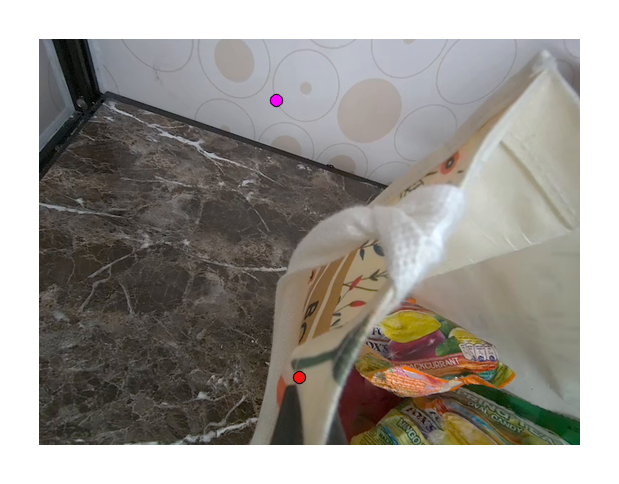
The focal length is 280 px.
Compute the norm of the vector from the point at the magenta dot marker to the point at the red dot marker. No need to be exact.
46 cm
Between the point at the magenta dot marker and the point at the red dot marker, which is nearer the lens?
The point at the red dot marker
